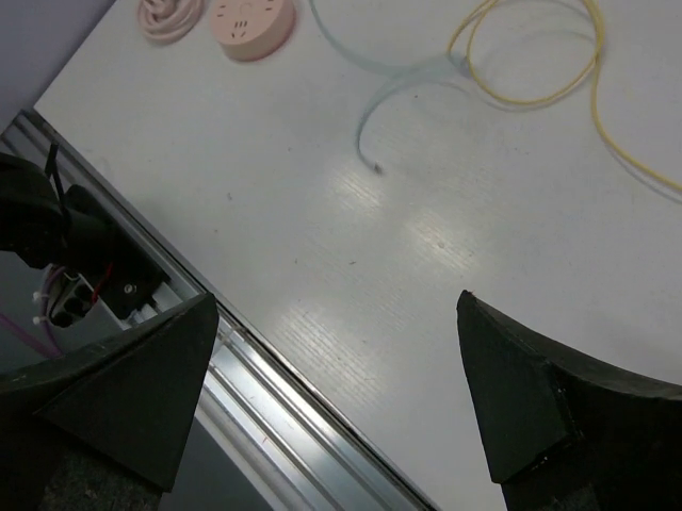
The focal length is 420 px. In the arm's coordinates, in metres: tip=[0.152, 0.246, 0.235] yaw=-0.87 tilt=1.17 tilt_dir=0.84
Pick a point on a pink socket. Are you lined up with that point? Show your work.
Pink socket: at (249, 29)
Spot straight below the gripper: (433, 343)
Error right in the image ≈ -0.182 m
Error up in the image ≈ 0.351 m
Image right, in the arm's axes = (cos(yaw), sin(yaw)) = (cos(-0.87), sin(-0.87)) = (0.645, -0.764)
Image up, in the arm's axes = (-sin(yaw), cos(yaw)) = (0.764, 0.645)
Move = error right × image right + error up × image up = -0.182 × (0.645, -0.764) + 0.351 × (0.764, 0.645) = (0.151, 0.365) m
Goal = tip + move = (0.152, 0.246) + (0.151, 0.365) = (0.303, 0.611) m
Distance to move = √(0.151² + 0.365²) = 0.395 m
Lined up (within 0.02 m)? 0.395 ≥ 0.02, so no
